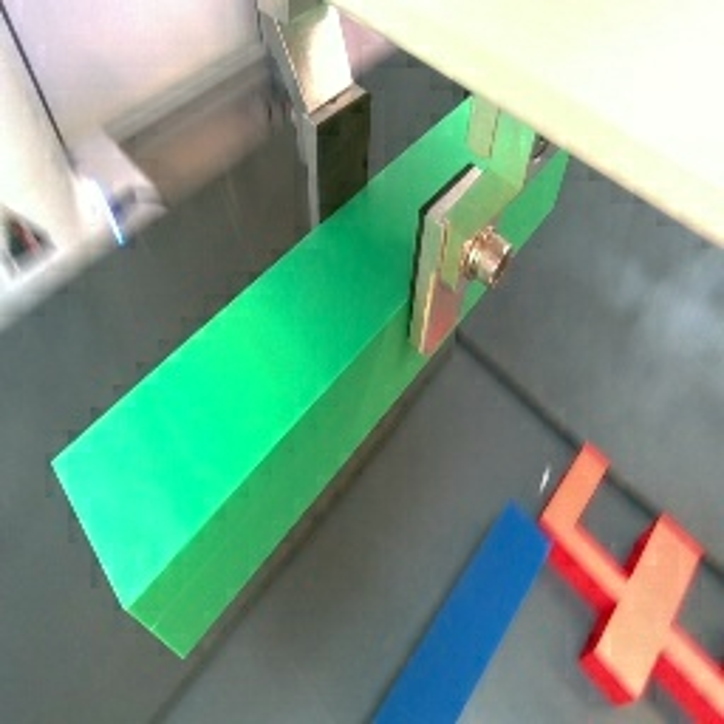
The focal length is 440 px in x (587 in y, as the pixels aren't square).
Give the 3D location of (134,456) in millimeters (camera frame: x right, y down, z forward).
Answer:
(-60, 19, 121)

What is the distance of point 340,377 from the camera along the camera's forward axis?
0.134 meters

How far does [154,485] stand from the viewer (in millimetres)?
117

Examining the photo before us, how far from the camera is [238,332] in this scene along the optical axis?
14.0 cm

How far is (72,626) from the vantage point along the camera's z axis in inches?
10.25

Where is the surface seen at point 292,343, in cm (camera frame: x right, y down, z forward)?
(-1.9, -0.5, 13.9)

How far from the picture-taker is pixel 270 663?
0.311 m

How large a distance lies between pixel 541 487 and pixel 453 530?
0.082 meters

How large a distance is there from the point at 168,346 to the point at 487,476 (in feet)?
0.863

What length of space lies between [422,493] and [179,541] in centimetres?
28.1

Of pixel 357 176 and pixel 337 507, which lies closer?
pixel 357 176

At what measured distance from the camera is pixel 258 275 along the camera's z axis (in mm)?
323

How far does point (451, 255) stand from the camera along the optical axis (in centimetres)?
12.5

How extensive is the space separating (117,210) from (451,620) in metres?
0.405

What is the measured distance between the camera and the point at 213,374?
13.3cm

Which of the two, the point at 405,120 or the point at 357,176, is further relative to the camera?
the point at 405,120

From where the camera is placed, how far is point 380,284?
0.150m

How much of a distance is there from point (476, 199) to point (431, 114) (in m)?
0.354

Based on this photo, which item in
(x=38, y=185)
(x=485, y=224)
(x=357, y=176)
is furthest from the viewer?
(x=38, y=185)

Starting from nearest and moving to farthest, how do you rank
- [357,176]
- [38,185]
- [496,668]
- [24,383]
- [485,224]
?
[485,224] → [357,176] → [24,383] → [496,668] → [38,185]

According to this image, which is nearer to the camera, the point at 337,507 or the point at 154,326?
the point at 154,326

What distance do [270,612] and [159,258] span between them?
20.4 centimetres

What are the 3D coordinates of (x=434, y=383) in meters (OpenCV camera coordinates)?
(0.076, 0.013, 0.417)
